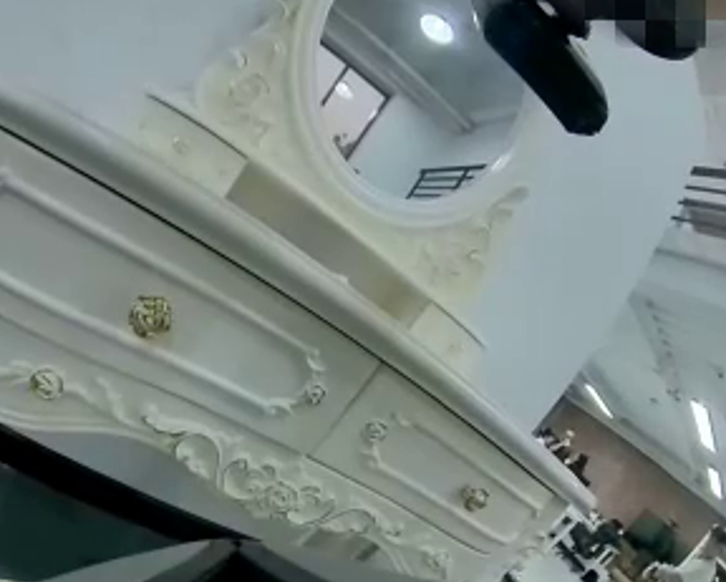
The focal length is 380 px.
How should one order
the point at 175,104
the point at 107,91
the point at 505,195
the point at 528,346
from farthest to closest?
the point at 528,346
the point at 505,195
the point at 107,91
the point at 175,104

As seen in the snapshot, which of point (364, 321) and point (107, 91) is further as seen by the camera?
point (107, 91)

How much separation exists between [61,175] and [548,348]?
1100mm

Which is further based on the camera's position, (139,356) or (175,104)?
(175,104)

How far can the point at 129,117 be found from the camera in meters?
0.445

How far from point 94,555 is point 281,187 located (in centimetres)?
83.3

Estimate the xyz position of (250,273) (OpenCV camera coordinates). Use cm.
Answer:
(-8.1, -1.5, 27.6)

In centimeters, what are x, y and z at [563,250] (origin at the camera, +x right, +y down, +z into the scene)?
(49.0, -10.6, 95.7)

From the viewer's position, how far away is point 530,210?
2.880 feet

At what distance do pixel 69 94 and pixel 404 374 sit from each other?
2.226 feet

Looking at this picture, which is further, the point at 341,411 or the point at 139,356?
the point at 341,411

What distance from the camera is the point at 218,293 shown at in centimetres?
26.6

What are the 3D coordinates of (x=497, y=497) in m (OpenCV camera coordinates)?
(0.174, 0.238, 0.430)

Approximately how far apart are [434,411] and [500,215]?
57.5 centimetres

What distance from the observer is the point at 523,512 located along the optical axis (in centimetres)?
45.7

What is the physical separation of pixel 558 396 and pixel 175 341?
1.164 metres

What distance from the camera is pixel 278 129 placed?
2.040 feet

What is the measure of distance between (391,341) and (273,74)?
1.675ft

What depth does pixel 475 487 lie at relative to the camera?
1.375ft

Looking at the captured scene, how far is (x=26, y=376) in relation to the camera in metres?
0.205

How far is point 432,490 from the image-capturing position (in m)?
0.407

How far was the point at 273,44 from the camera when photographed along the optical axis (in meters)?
0.588

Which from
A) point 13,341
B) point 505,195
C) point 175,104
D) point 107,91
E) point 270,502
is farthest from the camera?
point 505,195
